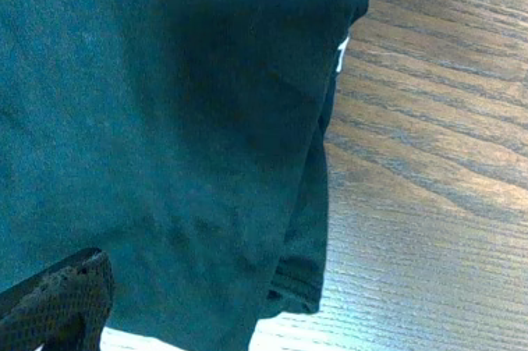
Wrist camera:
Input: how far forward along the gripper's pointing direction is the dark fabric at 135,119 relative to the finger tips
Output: 8.8 cm
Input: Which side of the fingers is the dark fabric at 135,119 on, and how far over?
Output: left 7.5 cm
